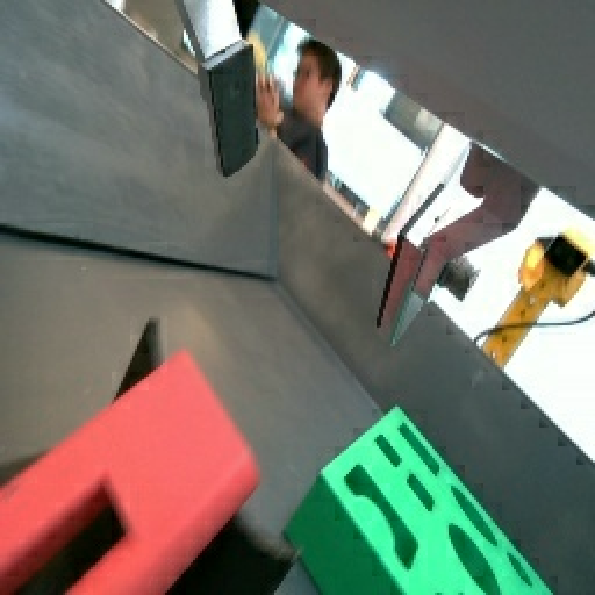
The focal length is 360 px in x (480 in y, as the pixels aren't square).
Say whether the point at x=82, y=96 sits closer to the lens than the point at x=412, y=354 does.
Yes
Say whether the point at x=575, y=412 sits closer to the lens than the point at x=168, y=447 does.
No
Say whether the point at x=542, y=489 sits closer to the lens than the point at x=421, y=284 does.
No
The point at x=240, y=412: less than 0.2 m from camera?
No
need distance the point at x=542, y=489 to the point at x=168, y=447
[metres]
As the crow flies, the point at x=542, y=489 to the point at x=168, y=447 is 0.509 m.
